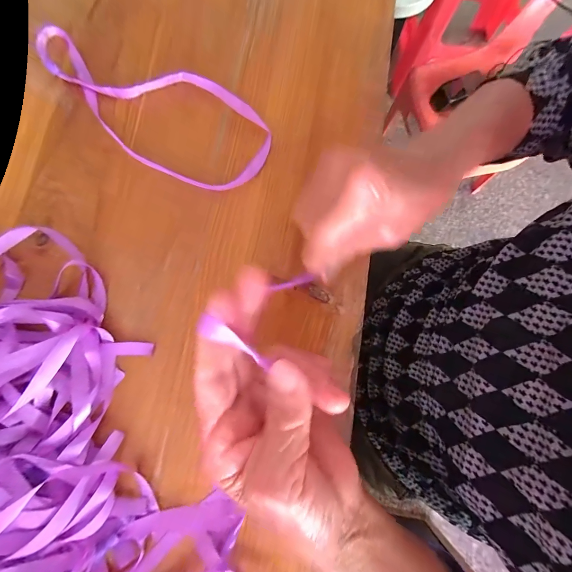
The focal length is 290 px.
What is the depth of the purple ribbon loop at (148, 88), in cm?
25.8
